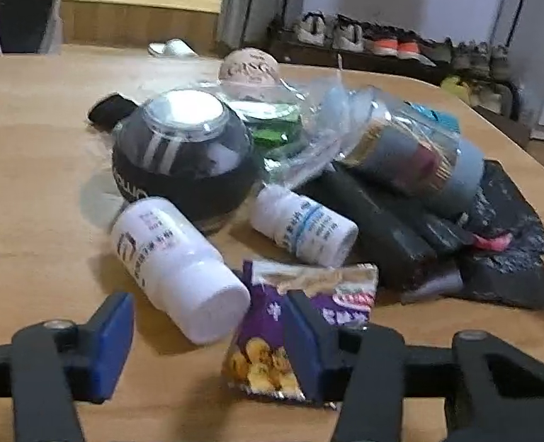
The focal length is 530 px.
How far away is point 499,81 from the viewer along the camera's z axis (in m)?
1.986

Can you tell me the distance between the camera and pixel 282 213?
245mm

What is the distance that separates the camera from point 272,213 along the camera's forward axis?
24.7 cm

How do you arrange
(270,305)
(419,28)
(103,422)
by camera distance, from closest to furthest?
(103,422)
(270,305)
(419,28)

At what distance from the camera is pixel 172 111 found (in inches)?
9.28

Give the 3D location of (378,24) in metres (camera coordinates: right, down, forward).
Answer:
(0.451, -0.790, 2.027)

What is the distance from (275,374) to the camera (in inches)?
7.46

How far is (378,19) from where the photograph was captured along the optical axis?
6.615 ft

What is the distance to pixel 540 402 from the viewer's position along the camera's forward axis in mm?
72

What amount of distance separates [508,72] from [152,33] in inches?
58.67

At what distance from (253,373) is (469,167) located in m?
0.172

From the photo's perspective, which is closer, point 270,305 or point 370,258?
point 270,305

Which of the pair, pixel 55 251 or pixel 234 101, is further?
pixel 234 101

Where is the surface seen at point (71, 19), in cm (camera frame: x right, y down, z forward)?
(-79.6, -80.4, 189.6)

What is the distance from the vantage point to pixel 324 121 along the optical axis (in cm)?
28.1

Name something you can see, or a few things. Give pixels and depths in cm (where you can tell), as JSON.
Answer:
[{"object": "purple snack packet", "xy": [268, 319]}, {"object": "clear dome", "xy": [184, 156]}, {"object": "wooden table", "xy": [18, 156], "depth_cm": 27.9}]

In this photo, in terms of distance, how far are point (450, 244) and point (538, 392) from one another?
162 mm

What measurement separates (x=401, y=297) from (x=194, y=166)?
11.3cm
